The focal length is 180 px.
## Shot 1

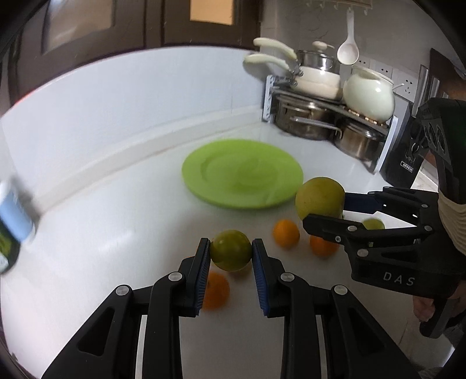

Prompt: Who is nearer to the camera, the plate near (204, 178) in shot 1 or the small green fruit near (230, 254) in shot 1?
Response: small green fruit

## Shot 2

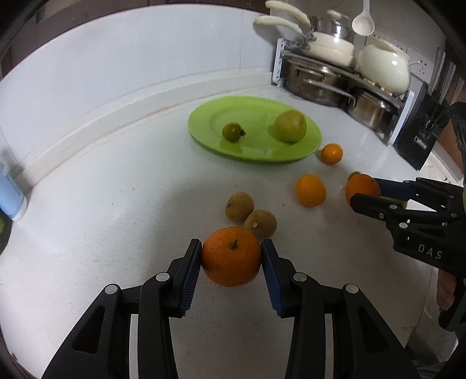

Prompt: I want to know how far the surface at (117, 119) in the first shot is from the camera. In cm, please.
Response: 28.8

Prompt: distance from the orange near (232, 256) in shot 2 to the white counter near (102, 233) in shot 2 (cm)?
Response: 15.2

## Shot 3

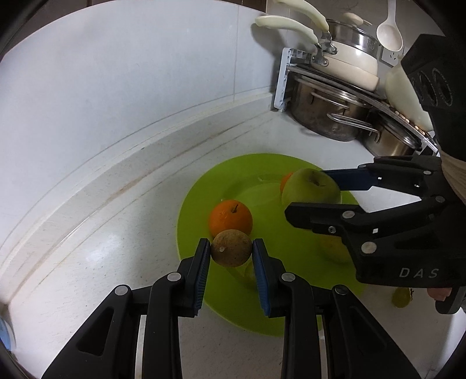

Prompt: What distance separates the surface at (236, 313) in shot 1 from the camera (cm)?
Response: 15.6

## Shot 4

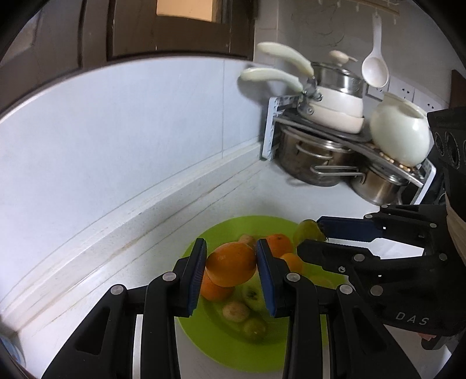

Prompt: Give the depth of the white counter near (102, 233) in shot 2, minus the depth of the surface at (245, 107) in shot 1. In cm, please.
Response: -35.5

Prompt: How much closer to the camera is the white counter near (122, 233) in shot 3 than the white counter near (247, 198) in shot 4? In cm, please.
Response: 16.4

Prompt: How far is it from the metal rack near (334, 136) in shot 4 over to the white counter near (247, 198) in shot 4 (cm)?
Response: 21.7

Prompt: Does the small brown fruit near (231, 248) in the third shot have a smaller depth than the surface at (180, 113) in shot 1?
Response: Yes.

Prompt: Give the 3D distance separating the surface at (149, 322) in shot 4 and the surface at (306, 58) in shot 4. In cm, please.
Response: 56.1

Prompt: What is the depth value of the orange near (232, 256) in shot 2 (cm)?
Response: 9.8

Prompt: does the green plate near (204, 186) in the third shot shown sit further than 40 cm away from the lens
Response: No.

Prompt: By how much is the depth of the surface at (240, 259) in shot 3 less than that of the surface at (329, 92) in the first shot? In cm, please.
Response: 27.0

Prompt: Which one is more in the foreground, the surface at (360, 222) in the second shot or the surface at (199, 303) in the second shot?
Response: surface at (199, 303) in the second shot

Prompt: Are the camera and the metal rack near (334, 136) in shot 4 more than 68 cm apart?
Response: No.

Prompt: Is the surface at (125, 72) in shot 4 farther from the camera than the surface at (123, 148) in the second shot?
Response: No.

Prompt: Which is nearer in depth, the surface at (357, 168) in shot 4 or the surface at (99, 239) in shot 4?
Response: surface at (99, 239) in shot 4

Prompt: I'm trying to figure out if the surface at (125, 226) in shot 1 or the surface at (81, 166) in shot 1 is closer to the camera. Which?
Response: surface at (125, 226) in shot 1

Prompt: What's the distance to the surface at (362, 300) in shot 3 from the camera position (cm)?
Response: 13.0

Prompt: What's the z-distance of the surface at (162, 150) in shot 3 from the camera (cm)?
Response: 23.6

